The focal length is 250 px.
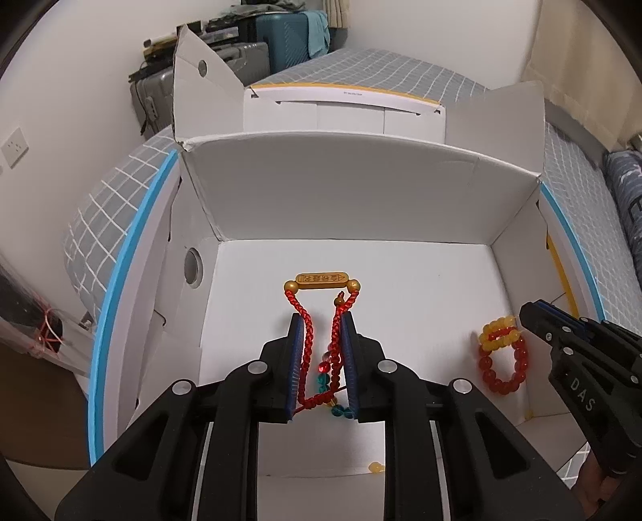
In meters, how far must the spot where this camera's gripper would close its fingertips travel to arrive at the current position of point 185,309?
0.11

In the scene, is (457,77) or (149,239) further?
(457,77)

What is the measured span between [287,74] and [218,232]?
70.7 cm

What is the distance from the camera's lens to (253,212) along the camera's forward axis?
0.697 feet

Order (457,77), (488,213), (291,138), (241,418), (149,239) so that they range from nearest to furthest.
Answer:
(241,418), (149,239), (291,138), (488,213), (457,77)

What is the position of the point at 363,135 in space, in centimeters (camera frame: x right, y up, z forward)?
(3.1, 8.9, 15.3)

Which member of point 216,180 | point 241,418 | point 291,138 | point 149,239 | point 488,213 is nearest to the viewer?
point 241,418

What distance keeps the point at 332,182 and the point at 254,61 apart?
0.78m

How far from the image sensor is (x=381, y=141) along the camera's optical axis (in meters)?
0.16

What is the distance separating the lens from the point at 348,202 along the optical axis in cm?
20.8

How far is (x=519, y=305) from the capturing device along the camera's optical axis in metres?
0.20

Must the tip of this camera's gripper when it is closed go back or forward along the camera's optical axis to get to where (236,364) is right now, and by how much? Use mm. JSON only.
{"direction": "forward", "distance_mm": 53}

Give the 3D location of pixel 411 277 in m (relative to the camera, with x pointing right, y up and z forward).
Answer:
(0.091, -0.014, 0.232)

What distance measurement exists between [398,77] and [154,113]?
2.658 ft

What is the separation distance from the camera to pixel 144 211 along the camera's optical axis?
0.11 meters

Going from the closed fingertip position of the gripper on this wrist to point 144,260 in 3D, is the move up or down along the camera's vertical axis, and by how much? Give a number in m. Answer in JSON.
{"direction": "up", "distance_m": 0.036}

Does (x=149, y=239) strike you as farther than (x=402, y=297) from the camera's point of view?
No

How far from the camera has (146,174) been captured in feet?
1.00

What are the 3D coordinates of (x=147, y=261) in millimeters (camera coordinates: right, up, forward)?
(-97, 1, 116)

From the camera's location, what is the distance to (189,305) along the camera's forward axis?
0.17 meters

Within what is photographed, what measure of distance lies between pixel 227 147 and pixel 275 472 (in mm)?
249

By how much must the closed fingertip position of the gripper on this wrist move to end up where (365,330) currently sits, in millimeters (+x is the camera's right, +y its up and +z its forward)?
(40, -23, 73)

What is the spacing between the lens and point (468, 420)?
4.6 centimetres

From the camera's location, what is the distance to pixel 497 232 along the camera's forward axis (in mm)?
237

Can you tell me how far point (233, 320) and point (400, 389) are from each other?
0.17m

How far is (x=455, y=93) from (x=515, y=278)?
2.673 ft

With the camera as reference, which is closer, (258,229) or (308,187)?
(308,187)
